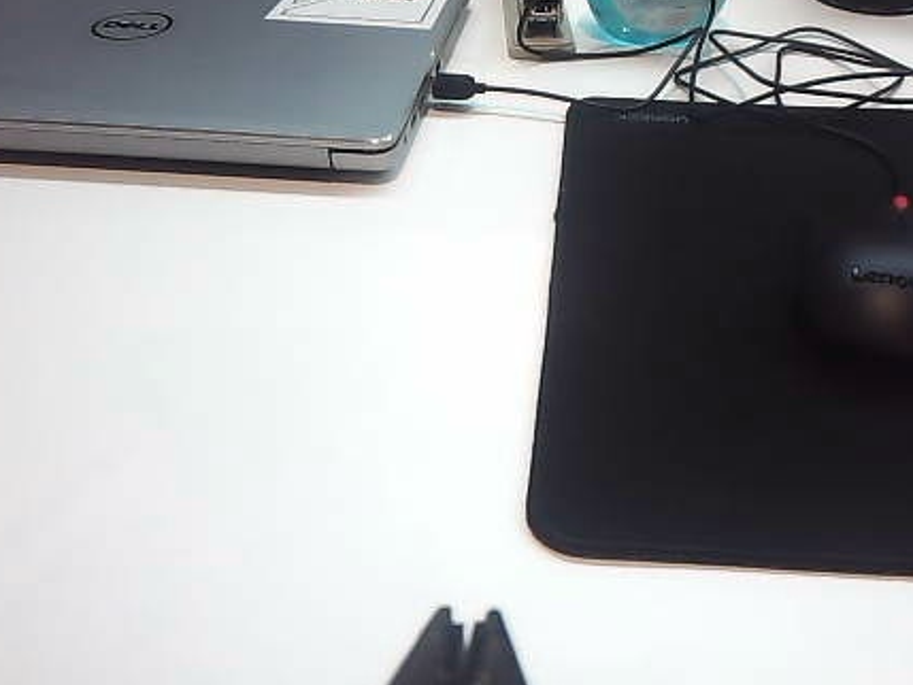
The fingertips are 125 millimeters off the table.
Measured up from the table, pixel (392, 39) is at 22 millimeters.
